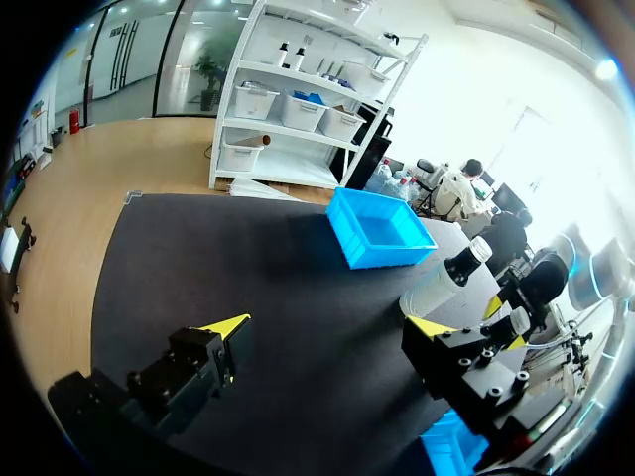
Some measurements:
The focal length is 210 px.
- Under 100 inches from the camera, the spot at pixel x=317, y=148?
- Yes
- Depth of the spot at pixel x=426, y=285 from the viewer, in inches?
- ~13.0 inches
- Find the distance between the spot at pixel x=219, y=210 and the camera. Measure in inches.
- ~14.1 inches
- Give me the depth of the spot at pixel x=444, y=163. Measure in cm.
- ~248.4 centimetres
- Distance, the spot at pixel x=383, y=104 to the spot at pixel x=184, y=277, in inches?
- ~64.4 inches
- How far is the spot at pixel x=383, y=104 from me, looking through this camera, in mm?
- ~1291 millimetres
